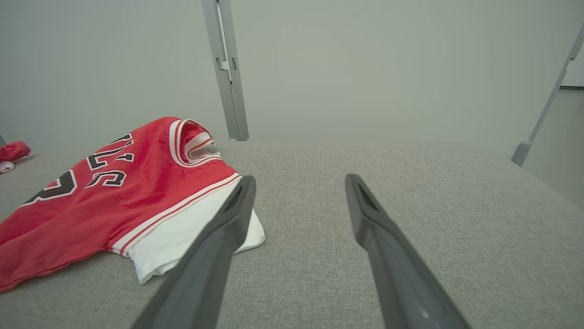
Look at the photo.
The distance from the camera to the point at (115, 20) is 63.8 centimeters.
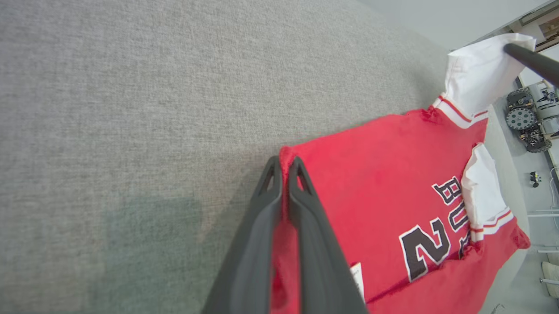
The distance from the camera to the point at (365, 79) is 22.7 centimeters.
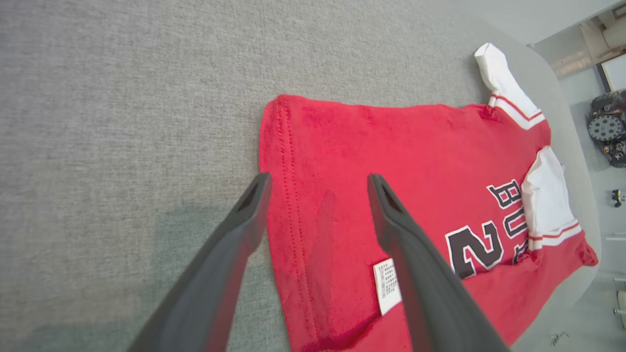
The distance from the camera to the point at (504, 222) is 23.8 centimeters.
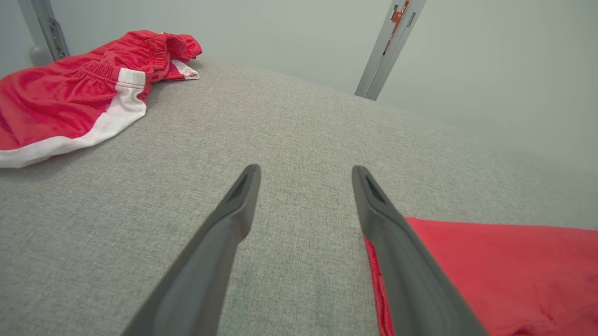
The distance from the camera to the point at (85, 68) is 21.8 centimeters.
